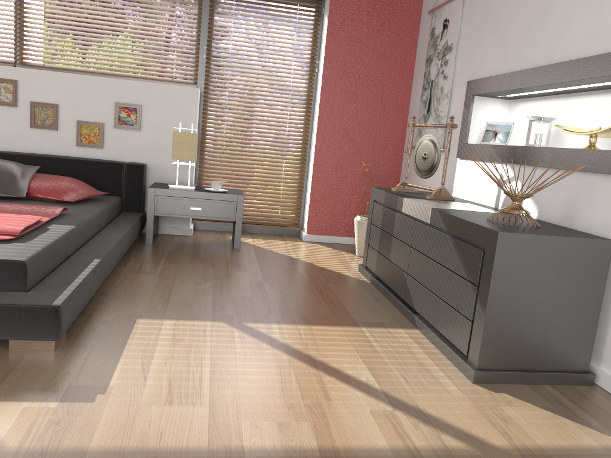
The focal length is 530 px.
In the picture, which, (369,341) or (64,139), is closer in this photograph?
(369,341)

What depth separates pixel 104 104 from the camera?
4124 mm

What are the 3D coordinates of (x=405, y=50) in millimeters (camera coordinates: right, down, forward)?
(855, -1529, 4528)

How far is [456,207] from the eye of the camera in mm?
2743

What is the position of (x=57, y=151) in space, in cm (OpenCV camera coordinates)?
(-193, -60, 413)

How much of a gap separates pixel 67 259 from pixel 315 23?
9.99 feet

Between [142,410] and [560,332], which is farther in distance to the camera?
[560,332]

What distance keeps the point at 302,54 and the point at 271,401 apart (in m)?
3.47

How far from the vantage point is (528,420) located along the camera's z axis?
71.9 inches

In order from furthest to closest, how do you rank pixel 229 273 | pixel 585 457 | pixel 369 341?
pixel 229 273 > pixel 369 341 > pixel 585 457

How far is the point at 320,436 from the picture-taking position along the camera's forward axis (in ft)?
5.24

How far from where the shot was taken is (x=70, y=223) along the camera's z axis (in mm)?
2851

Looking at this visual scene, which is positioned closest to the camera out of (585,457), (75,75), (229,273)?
(585,457)

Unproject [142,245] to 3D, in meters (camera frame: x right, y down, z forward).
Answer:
(-1.19, 0.12, 3.86)

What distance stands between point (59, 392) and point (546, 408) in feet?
5.54

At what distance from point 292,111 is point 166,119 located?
1090 mm

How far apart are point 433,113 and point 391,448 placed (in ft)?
9.86

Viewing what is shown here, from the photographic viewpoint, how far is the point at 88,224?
303cm

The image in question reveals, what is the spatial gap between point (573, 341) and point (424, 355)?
60 centimetres

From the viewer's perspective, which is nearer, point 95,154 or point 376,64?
point 95,154

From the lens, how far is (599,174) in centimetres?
229

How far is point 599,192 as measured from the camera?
228 centimetres

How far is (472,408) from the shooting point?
6.14ft
